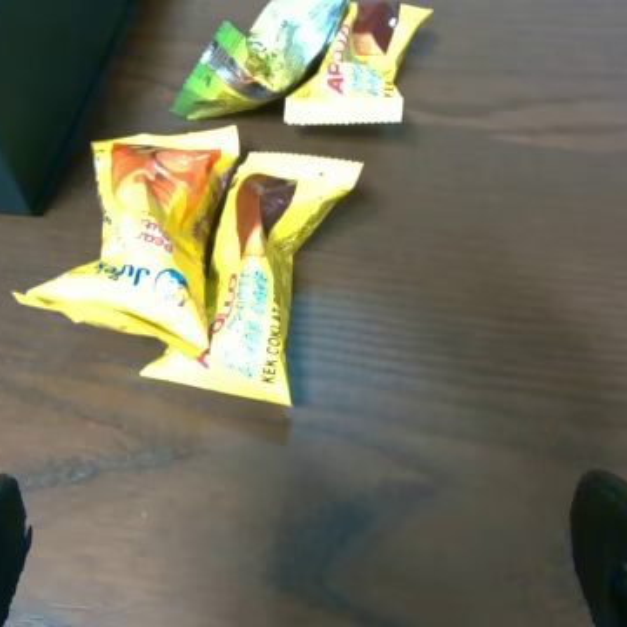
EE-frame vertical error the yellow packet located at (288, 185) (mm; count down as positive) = -24
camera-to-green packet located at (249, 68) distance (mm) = 257
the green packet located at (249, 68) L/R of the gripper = left
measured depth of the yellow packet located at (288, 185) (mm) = 221
